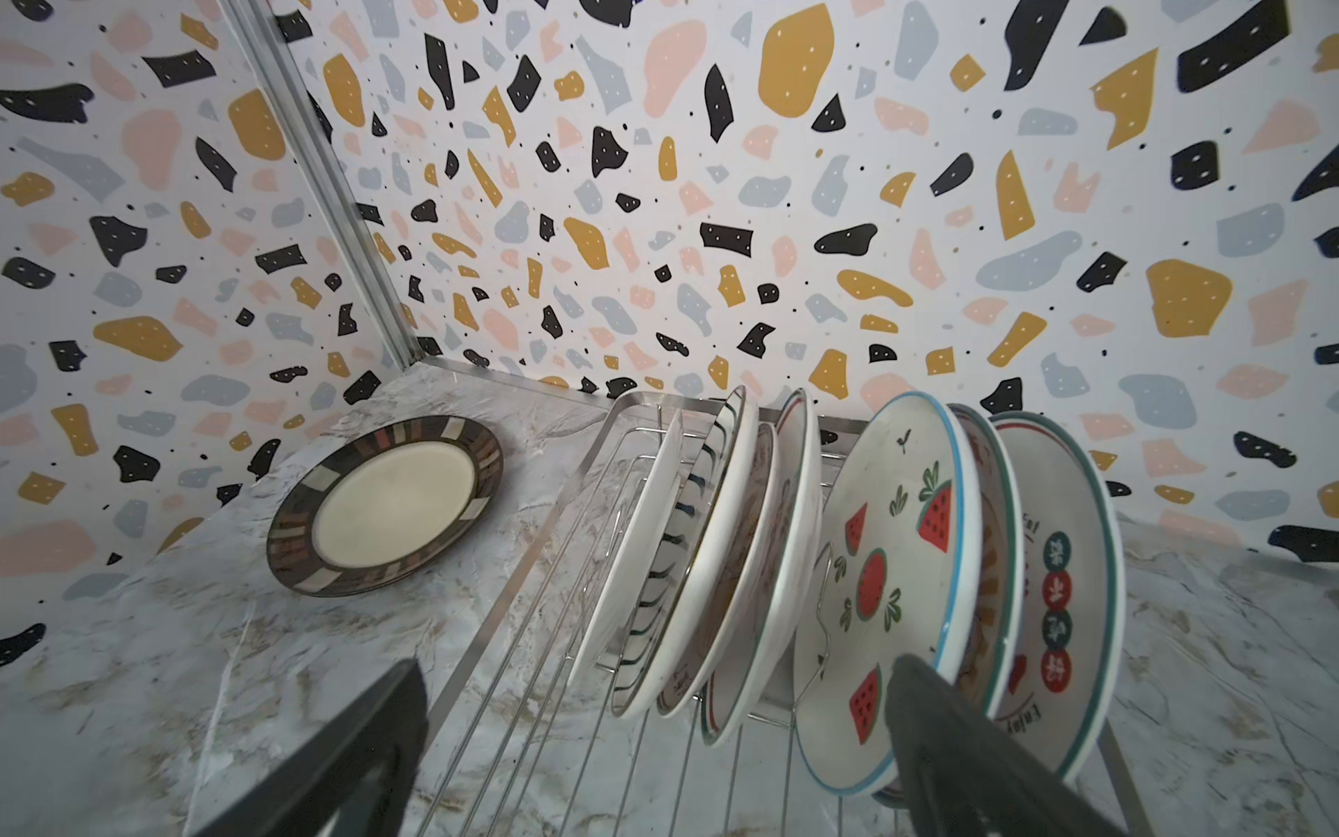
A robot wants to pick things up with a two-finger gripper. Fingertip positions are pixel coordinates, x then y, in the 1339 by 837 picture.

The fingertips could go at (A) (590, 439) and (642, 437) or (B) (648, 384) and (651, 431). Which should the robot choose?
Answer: A

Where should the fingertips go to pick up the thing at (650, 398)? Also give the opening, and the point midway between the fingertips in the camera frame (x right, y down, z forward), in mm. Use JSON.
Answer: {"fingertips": [[599, 423], [633, 452]], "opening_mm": 63, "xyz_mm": [-47, 23, 505]}

